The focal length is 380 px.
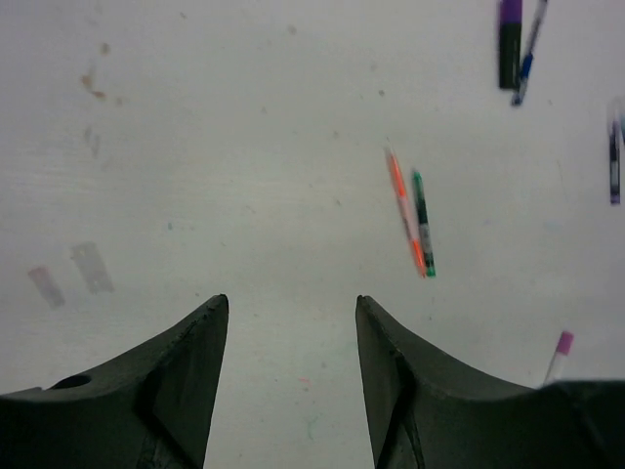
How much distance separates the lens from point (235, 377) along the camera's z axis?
353mm

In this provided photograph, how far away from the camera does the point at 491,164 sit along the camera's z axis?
45.1 cm

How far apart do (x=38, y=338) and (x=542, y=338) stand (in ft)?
1.817

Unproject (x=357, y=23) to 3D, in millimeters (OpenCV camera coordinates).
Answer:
(40, -216, 382)

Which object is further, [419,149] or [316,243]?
[419,149]

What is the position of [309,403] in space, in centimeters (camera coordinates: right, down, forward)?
(-1.0, 16.6, 38.1)

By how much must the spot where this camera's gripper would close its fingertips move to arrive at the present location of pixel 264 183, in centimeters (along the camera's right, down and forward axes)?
(-4.3, -7.5, 20.7)

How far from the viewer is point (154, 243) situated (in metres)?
0.324

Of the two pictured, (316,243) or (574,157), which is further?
(574,157)

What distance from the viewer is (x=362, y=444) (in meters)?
0.403

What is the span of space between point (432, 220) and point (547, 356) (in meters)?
0.261

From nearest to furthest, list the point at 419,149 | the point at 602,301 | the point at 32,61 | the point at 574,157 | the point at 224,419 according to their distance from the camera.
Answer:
the point at 32,61 < the point at 224,419 < the point at 419,149 < the point at 574,157 < the point at 602,301

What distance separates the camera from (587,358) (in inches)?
20.80

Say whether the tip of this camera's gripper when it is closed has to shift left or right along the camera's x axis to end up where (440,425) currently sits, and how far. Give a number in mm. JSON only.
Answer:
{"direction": "right", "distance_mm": 26}

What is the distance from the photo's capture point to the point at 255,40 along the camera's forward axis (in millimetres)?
346

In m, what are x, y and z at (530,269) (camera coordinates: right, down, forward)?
(0.270, 0.040, 0.482)

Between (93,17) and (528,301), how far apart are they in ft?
1.799

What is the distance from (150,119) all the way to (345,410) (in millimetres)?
336

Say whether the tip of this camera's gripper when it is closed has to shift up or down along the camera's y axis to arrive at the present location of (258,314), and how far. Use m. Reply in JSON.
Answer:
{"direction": "down", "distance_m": 0.048}

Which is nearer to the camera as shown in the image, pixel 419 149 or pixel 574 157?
pixel 419 149

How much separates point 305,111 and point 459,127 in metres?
0.185

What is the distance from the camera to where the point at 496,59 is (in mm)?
447

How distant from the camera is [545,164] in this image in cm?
48.3

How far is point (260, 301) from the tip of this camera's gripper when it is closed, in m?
0.219

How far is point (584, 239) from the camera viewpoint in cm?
51.6

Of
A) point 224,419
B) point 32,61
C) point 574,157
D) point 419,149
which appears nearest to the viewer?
point 32,61

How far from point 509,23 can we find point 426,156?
0.634ft
